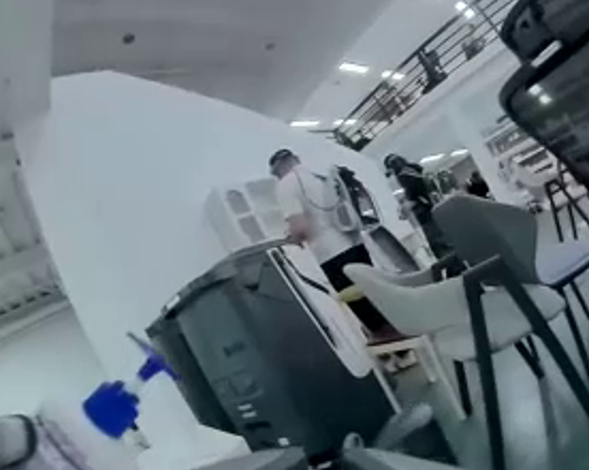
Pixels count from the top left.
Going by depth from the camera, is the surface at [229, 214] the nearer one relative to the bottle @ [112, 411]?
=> nope
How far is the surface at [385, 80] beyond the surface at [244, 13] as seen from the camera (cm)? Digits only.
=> 79
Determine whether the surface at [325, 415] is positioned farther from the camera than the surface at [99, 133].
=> nope
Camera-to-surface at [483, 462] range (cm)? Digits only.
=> 76
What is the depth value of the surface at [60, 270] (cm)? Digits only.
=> 141
